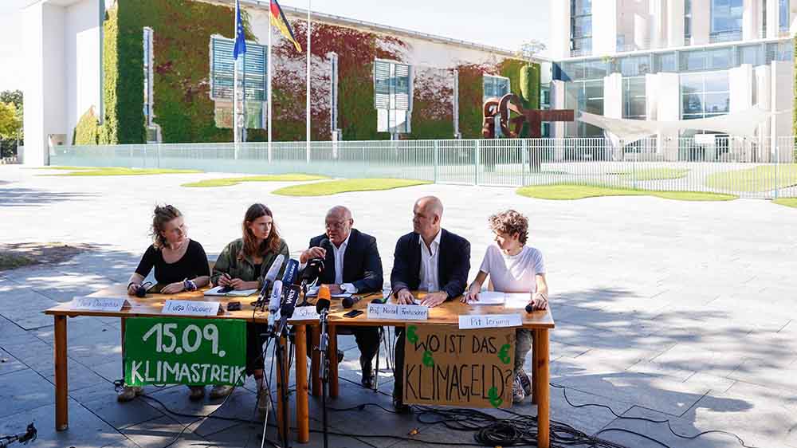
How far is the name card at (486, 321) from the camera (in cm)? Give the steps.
Edges: (458, 322), (522, 320)
Physical span parallel to the image plane ~ 33.3 cm
Apparent span = sqrt((522 - 458)**2 + (322 - 320)**2) = 64 px
Focal length ~ 770 px
Depth = focal length * physical span / apparent span = 770 * 33.3 / 64 = 400.6 cm
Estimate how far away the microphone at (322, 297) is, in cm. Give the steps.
Edges: (324, 285), (319, 314)
Physical span parallel to the image plane ~ 14.5 cm
Apparent span = sqrt((324 - 319)**2 + (314 - 285)**2) = 29 px
Depth = focal length * physical span / apparent span = 770 * 14.5 / 29 = 385.0 cm
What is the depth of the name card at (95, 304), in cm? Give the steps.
Edges: (71, 302), (126, 303)
Physical span parallel to the image plane ~ 31.1 cm
Apparent span = sqrt((126 - 71)**2 + (303 - 302)**2) = 55 px
Depth = focal length * physical span / apparent span = 770 * 31.1 / 55 = 435.4 cm
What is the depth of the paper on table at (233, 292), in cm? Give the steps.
Edges: (204, 291), (256, 292)
Physical span parallel to the image plane ~ 31.4 cm
Apparent span = sqrt((256 - 204)**2 + (292 - 291)**2) = 52 px
Depth = focal length * physical span / apparent span = 770 * 31.4 / 52 = 465.0 cm
